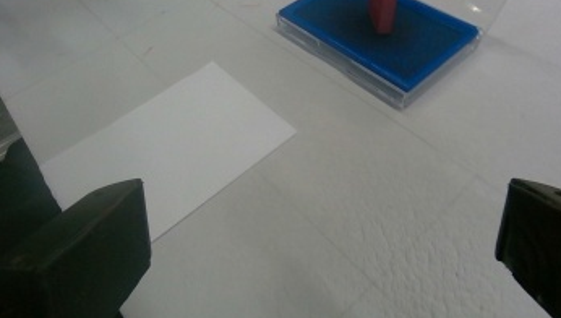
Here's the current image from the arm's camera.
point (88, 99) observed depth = 286 mm
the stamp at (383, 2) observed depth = 242 mm
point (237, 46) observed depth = 301 mm
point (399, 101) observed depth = 239 mm
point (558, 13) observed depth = 280 mm
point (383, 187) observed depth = 209 mm
